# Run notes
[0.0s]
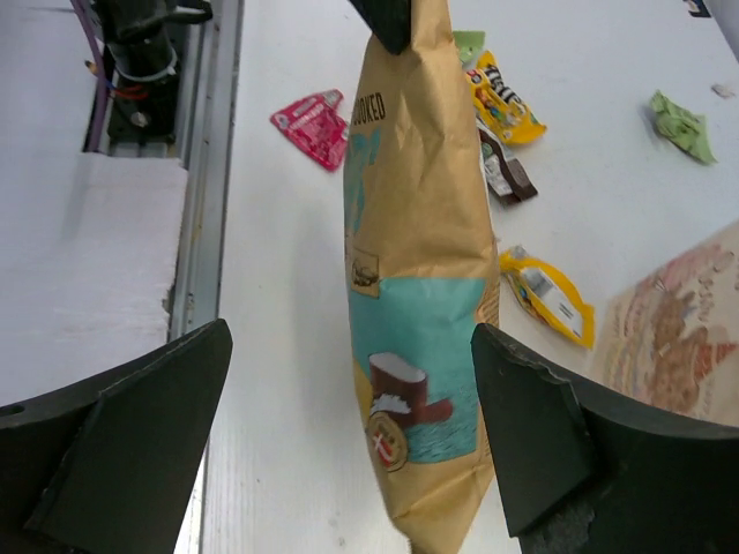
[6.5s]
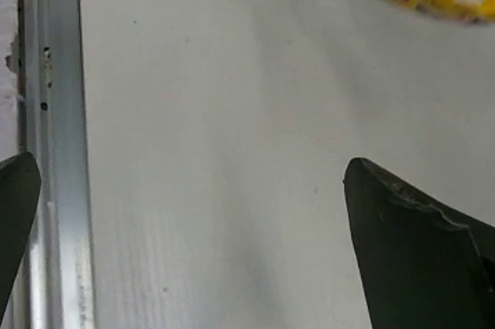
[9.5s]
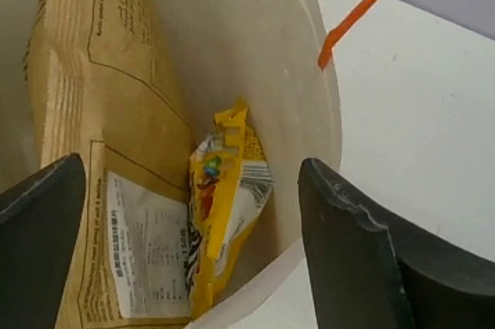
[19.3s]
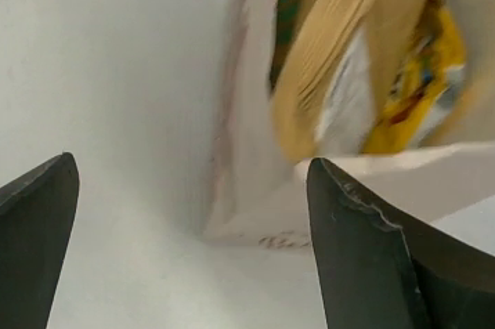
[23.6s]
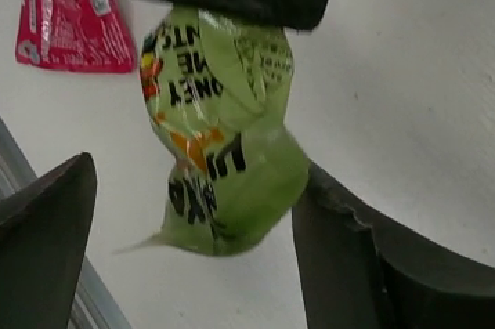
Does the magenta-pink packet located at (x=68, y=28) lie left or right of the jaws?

left

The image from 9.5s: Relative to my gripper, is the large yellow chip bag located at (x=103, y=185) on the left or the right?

left

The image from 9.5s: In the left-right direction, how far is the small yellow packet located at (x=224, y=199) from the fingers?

1.2 centimeters right

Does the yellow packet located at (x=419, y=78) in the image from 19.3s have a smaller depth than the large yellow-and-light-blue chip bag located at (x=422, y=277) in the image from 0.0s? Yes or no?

no

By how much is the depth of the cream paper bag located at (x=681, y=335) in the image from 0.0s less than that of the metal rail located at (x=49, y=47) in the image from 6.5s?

6.4 centimeters

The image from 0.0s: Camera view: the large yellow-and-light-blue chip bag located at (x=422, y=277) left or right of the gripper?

right

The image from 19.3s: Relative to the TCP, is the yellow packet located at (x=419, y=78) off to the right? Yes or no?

yes

